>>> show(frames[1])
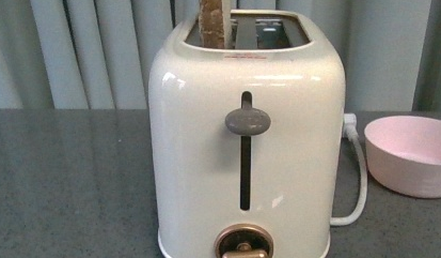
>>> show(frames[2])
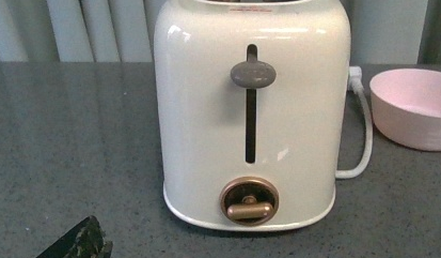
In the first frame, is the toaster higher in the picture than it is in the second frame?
no
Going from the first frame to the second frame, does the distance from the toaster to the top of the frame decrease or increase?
decrease
